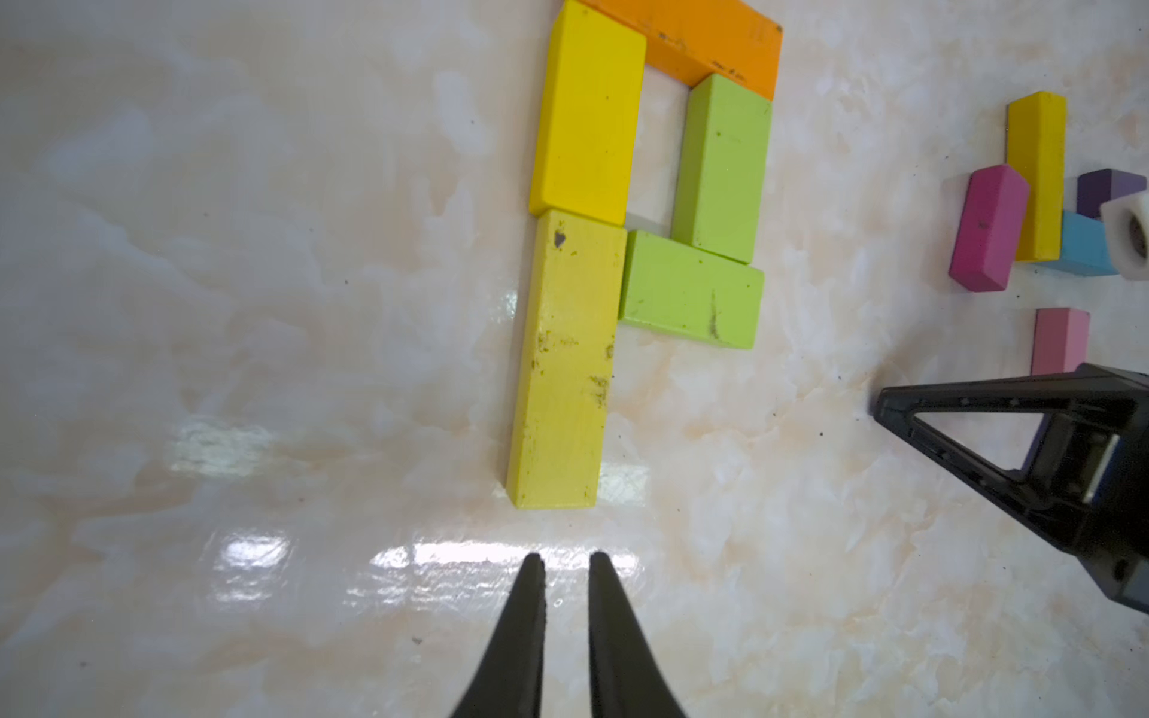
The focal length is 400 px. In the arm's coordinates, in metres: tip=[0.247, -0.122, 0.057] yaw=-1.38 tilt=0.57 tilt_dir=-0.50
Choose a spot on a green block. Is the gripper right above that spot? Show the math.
Green block: pixel (692, 295)
Spot straight below the gripper: (527, 516)
Gap right in the image: about 0.061 m
Gap up in the image: about 0.068 m
Image right, in the arm's axes = (cos(yaw), sin(yaw)) = (cos(-1.38), sin(-1.38)) = (0.190, -0.982)
Image up, in the arm's axes = (-sin(yaw), cos(yaw)) = (0.982, 0.190)
Move = gap right * image right + gap up * image up = 0.061 * (0.190, -0.982) + 0.068 * (0.982, 0.190) = (0.078, -0.047) m
Target = tip + move = (0.247, -0.122) + (0.078, -0.047) = (0.325, -0.169) m
Distance to move = sqrt(0.078^2 + (-0.047)^2) = 0.091 m
Lined up (within 0.02 m)? 0.091 >= 0.02, so no
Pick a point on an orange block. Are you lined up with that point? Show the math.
Orange block: pixel (704, 36)
Spot straight below the gripper: (527, 516)
Gap right in the image: about 0.064 m
Gap up in the image: about 0.154 m
Image right, in the arm's axes = (cos(yaw), sin(yaw)) = (cos(-1.38), sin(-1.38)) = (0.190, -0.982)
Image up, in the arm's axes = (-sin(yaw), cos(yaw)) = (0.982, 0.190)
Move = gap right * image right + gap up * image up = 0.064 * (0.190, -0.982) + 0.154 * (0.982, 0.190) = (0.163, -0.034) m
Target = tip + move = (0.247, -0.122) + (0.163, -0.034) = (0.410, -0.156) m
Distance to move = sqrt(0.163^2 + (-0.034)^2) = 0.167 m
Lined up (within 0.02 m)? 0.167 >= 0.02, so no
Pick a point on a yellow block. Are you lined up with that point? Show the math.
Yellow block: pixel (588, 123)
Spot straight below the gripper: (527, 516)
Gap right in the image: about 0.019 m
Gap up in the image: about 0.116 m
Image right, in the arm's axes = (cos(yaw), sin(yaw)) = (cos(-1.38), sin(-1.38)) = (0.190, -0.982)
Image up, in the arm's axes = (-sin(yaw), cos(yaw)) = (0.982, 0.190)
Move = gap right * image right + gap up * image up = 0.019 * (0.190, -0.982) + 0.116 * (0.982, 0.190) = (0.118, 0.003) m
Target = tip + move = (0.247, -0.122) + (0.118, 0.003) = (0.365, -0.119) m
Distance to move = sqrt(0.118^2 + 0.003^2) = 0.118 m
Lined up (within 0.02 m)? 0.118 >= 0.02, so no
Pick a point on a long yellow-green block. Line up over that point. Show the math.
Long yellow-green block: pixel (1035, 125)
Spot straight below the gripper: (527, 516)
Gap right in the image: about 0.307 m
Gap up in the image: about 0.168 m
Image right, in the arm's axes = (cos(yaw), sin(yaw)) = (cos(-1.38), sin(-1.38)) = (0.190, -0.982)
Image up, in the arm's axes = (-sin(yaw), cos(yaw)) = (0.982, 0.190)
Move = gap right * image right + gap up * image up = 0.307 * (0.190, -0.982) + 0.168 * (0.982, 0.190) = (0.223, -0.270) m
Target = tip + move = (0.247, -0.122) + (0.223, -0.270) = (0.470, -0.392) m
Distance to move = sqrt(0.223^2 + (-0.270)^2) = 0.350 m
Already lined up (within 0.02 m)? 0.350 >= 0.02, so no
